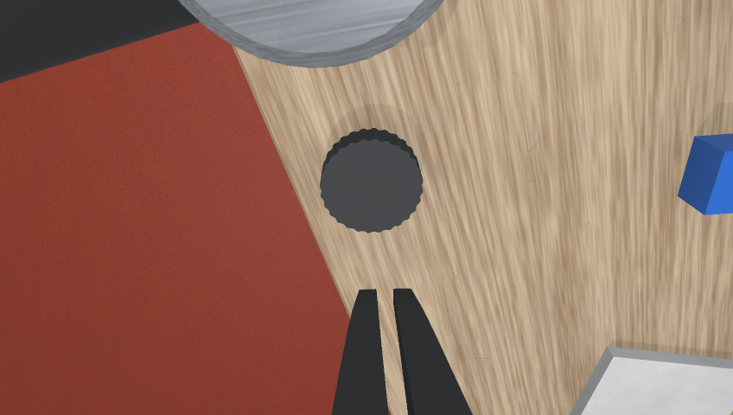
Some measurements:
1. What's the camera's distance to the tile near 657,385? Answer in m. Answer in a sentence.
The tile near 657,385 lies at roughly 0.297 m from the camera.
2. What's the camera's distance to the cap near 371,181? Answer in m. Answer in a sentence.
The cap near 371,181 lies at roughly 0.216 m from the camera.
3. What's the camera's distance to point 102,331? Answer in m. Answer in a sentence.
Point 102,331 lies at roughly 1.195 m from the camera.
4. What's the camera's distance to point 49,373? Answer in m. Answer in a sentence.
Point 49,373 lies at roughly 1.268 m from the camera.
5. What's the camera's distance to point 92,94? Answer in m. Answer in a sentence.
Point 92,94 lies at roughly 0.895 m from the camera.
6. What's the camera's distance to point 280,322? Answer in m. Answer in a sentence.
Point 280,322 lies at roughly 1.184 m from the camera.
